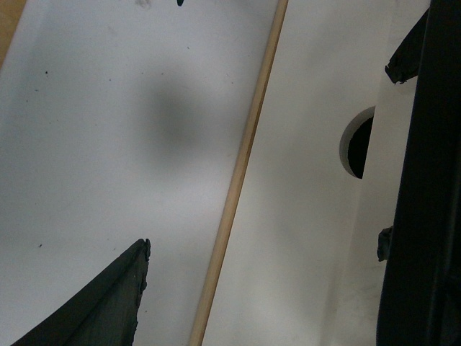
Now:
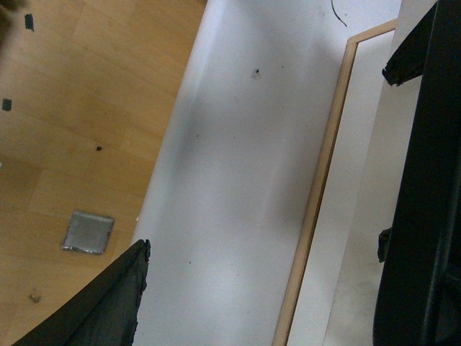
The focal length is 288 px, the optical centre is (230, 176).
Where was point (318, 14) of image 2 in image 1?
out of view
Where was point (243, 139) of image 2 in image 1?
[126, 83]
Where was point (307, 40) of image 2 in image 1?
out of view
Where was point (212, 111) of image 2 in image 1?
[70, 41]
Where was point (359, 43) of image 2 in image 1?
out of view
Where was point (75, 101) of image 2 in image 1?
hidden
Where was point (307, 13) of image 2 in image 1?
out of view
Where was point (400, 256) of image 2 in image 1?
on the gripper
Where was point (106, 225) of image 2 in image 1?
hidden
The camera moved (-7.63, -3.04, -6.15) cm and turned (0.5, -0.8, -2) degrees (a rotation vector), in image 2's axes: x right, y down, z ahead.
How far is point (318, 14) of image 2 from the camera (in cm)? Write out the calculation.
In image 1: out of view, so can't triangulate
Depth: about 30.5 cm
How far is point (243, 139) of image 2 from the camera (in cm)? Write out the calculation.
In image 1: (126, 83)
Lens distortion: small
With the camera's turn undone = (126, 83) rotated by (-0.5, 0.8, 2) degrees = (134, 83)
Parallax in x = 134 - 243 = -109 px
Pixels from centre = 134 - 230 = -96 px
Depth = (focal length * move right - pixels from centre * move ahead) / parallax = (288 * (-7.63) - (-96) * (-6.15)) / (-109) = (-2197.44 - 590.4) / (-109) = -2787.84 / (-109) = 25.6 cm
